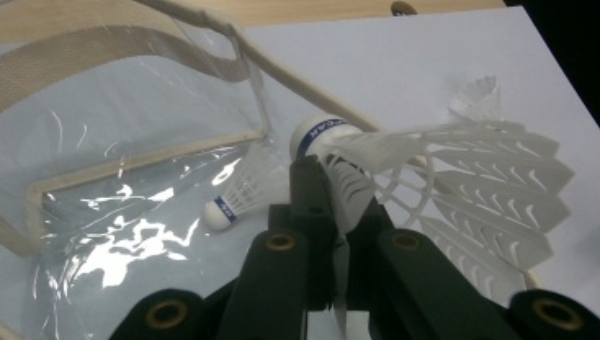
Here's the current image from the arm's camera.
the camera and the white shuttlecock at pixel [334, 143] less than 8.4 cm apart? Answer yes or no.
=> no
Judge whether the bag at pixel [103, 156] lies more than 40 cm away from the camera. Answer yes or no.
=> no
the depth at the spot at pixel [285, 84] (centimetres)?
=> 15.7 cm
Is the spot at pixel [471, 48] more remote from the camera than the spot at pixel [476, 134]? Answer yes or no.
=> yes
The bag at pixel [103, 156] is how far from the white shuttlecock at pixel [334, 143] (centimetres)?
=> 24.3 cm
Out of the spot at pixel [595, 241] and the spot at pixel [270, 92], which is closer in?
=> the spot at pixel [270, 92]
For this image, determine the depth of the spot at pixel [79, 314]. In centimetres, please.
=> 25.7 cm
